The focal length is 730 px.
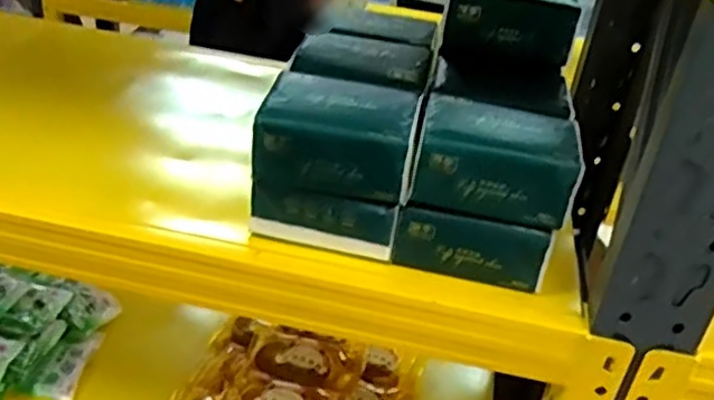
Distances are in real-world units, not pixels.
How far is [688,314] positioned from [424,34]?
1.109 feet

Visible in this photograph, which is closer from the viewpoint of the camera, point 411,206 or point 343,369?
point 411,206

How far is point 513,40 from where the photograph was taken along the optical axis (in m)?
0.647

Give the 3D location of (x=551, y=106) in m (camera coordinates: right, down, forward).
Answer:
(0.158, -0.076, 0.593)

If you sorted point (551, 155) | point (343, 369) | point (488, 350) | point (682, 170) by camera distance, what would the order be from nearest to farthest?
point (682, 170) < point (551, 155) < point (488, 350) < point (343, 369)

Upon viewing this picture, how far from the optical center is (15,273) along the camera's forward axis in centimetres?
98.5

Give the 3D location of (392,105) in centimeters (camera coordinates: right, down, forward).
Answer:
(2.7, -7.2, 55.1)

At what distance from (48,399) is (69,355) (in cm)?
6.0

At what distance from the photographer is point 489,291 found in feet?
1.845

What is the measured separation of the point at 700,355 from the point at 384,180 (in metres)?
0.267

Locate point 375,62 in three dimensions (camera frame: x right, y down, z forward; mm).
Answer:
(16, -118, 621)

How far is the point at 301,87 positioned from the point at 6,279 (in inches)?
22.59

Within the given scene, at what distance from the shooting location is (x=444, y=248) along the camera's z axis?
0.565m

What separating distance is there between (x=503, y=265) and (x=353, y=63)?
21.0 centimetres

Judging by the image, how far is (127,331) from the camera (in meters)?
0.972

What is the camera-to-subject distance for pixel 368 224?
56.4 cm

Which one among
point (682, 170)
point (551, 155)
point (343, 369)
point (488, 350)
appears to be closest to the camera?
point (682, 170)

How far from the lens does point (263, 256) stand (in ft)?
1.893

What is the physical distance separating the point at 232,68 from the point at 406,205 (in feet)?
1.281

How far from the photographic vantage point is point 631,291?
1.689ft

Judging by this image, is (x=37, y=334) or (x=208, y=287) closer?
(x=208, y=287)

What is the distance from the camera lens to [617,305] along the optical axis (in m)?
0.523

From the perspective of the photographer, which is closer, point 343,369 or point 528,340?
point 528,340
